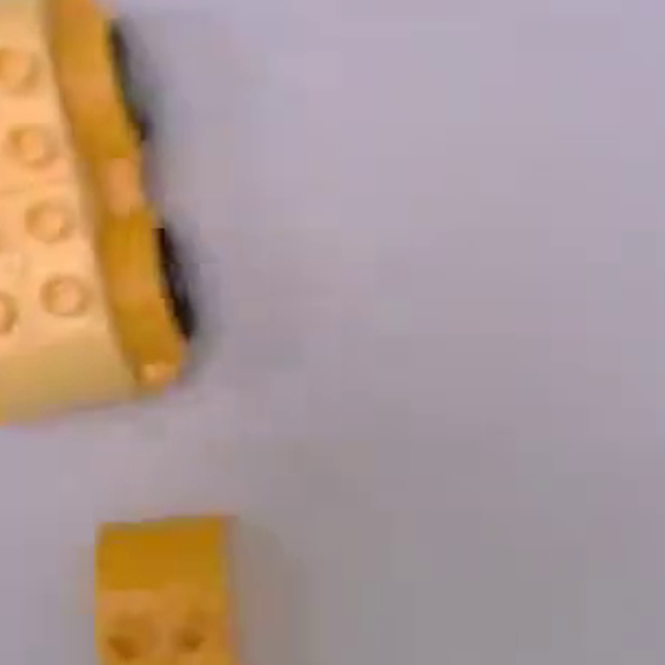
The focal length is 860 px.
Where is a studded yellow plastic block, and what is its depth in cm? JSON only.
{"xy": [161, 571], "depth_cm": 19.6}
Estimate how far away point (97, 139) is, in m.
0.18
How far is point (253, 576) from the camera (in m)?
0.22
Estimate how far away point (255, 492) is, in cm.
21.7
